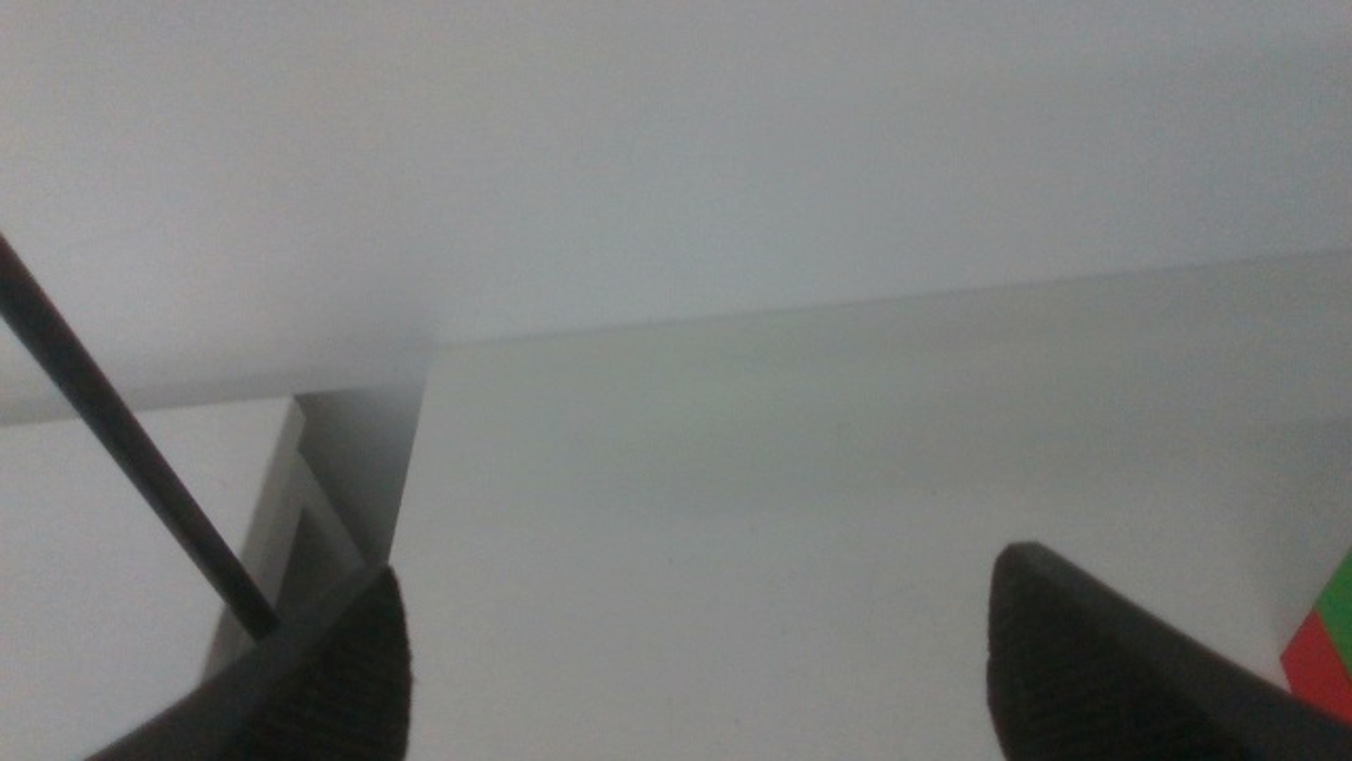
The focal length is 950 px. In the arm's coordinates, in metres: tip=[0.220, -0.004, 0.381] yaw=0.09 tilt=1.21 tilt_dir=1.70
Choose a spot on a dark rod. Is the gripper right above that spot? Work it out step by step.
Dark rod: at (34, 320)
Spot straight below the gripper: below the picture
Offset right in the picture ≈ -0.276 m
Offset up in the picture ≈ 0.242 m
Picture right, in the arm's axes = (cos(yaw), sin(yaw)) = (cos(0.09), sin(0.09)) = (0.996, 0.090)
Picture up, in the arm's axes = (-sin(yaw), cos(yaw)) = (-0.090, 0.996)
Move = offset right × picture right + offset up × picture up = -0.276 × (0.996, 0.090) + 0.242 × (-0.090, 0.996) = (-0.297, 0.216) m
Target = tip + move = (0.220, -0.004) + (-0.297, 0.216) = (-0.077, 0.212) m
Length of the move = √((-0.297)² + 0.216²) = 0.367 m
Lined up (within 0.02 m)? 0.367 ≥ 0.02, so no
